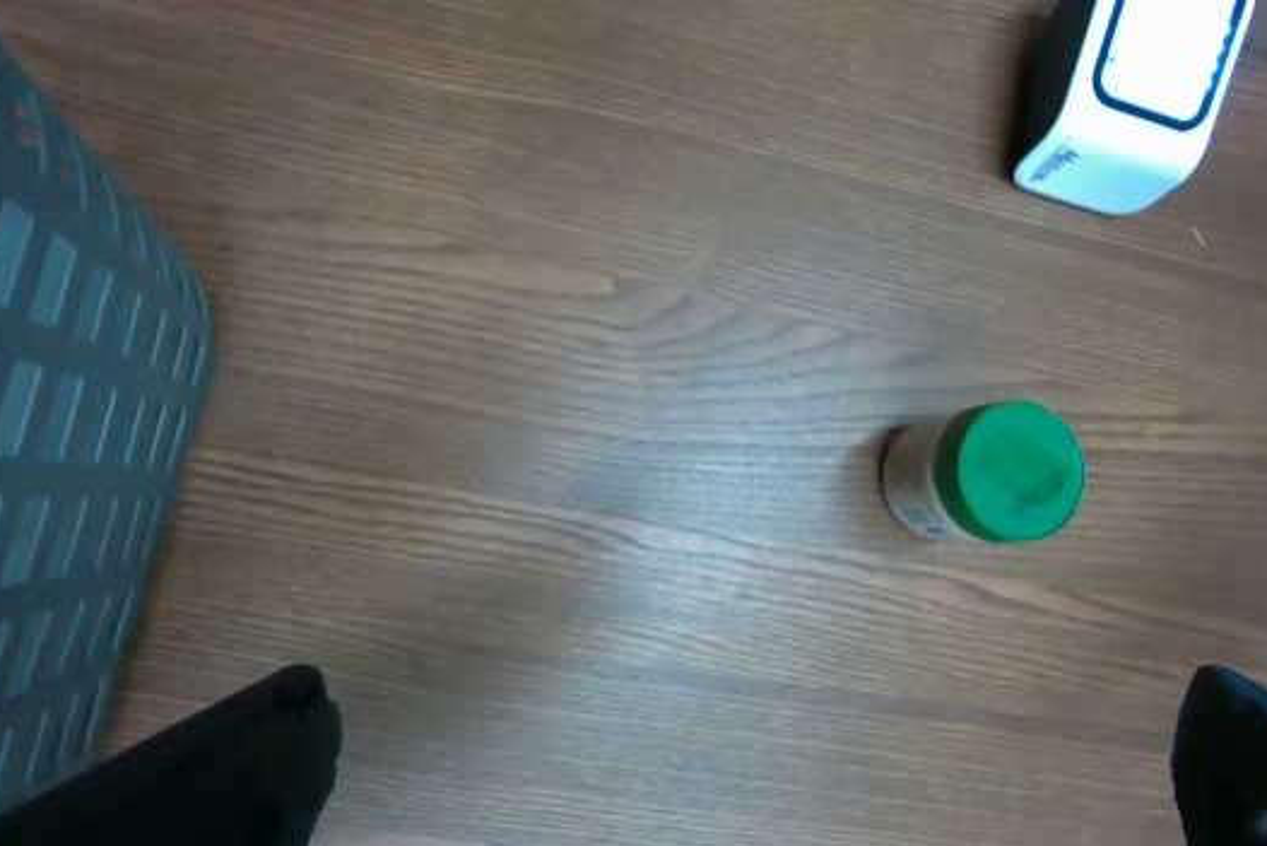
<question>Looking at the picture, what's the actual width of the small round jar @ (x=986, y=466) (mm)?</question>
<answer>About 59 mm across.</answer>
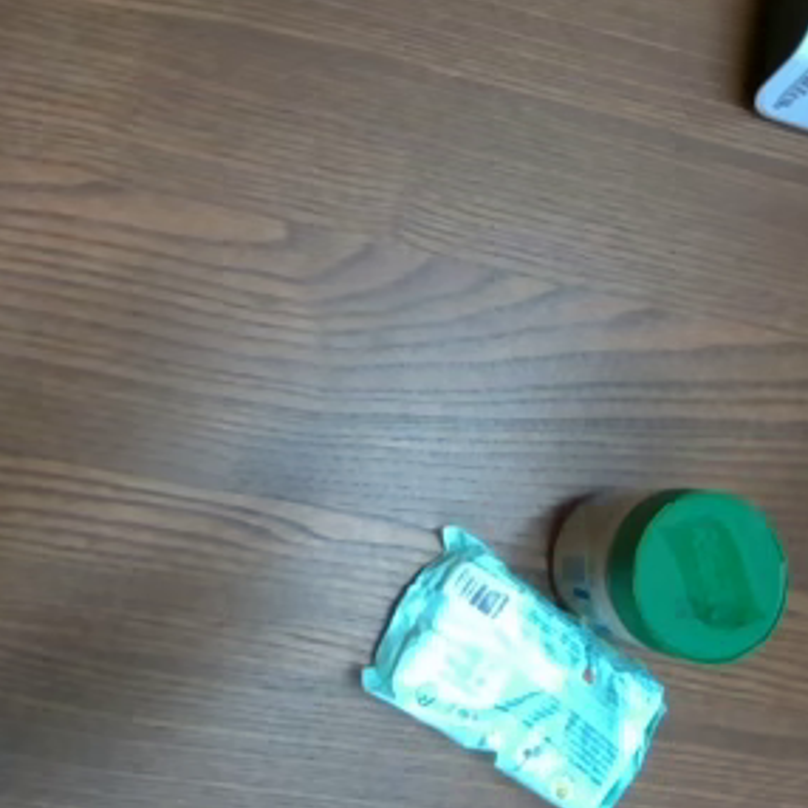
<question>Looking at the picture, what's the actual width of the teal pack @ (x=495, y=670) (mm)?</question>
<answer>About 67 mm across.</answer>
